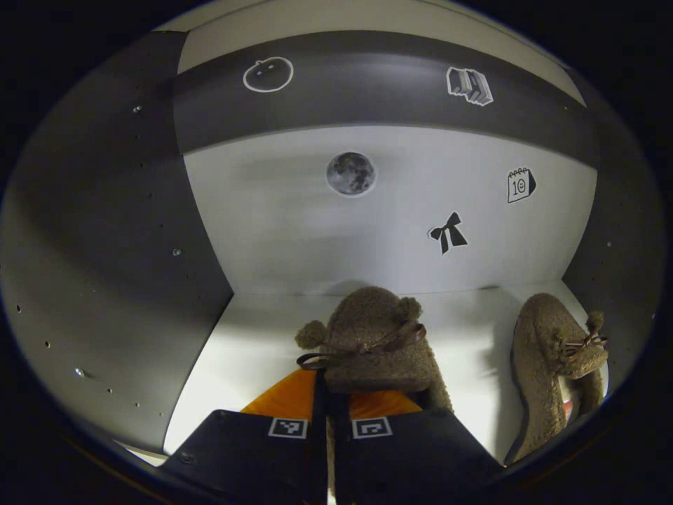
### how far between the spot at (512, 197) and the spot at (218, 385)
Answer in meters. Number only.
0.345

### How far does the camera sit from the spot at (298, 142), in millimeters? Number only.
159

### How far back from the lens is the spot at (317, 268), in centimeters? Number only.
23.4

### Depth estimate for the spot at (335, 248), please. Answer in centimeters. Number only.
21.6

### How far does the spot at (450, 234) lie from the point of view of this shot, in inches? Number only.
7.8

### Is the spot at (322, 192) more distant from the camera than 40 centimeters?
Nope

